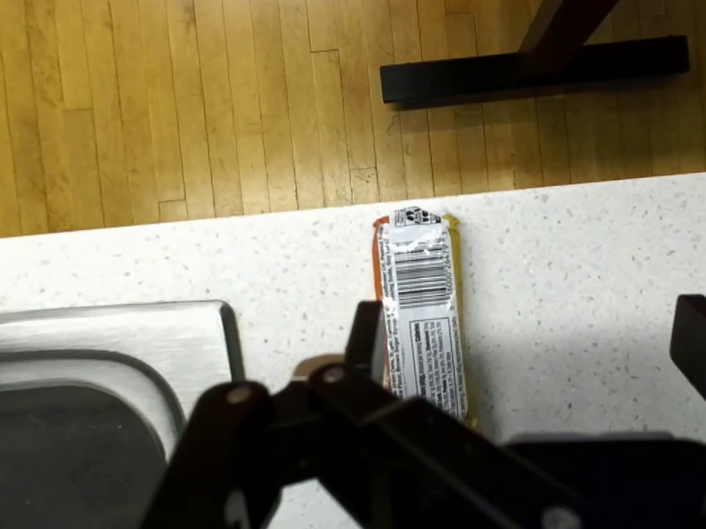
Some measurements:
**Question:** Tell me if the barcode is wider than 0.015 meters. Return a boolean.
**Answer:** true

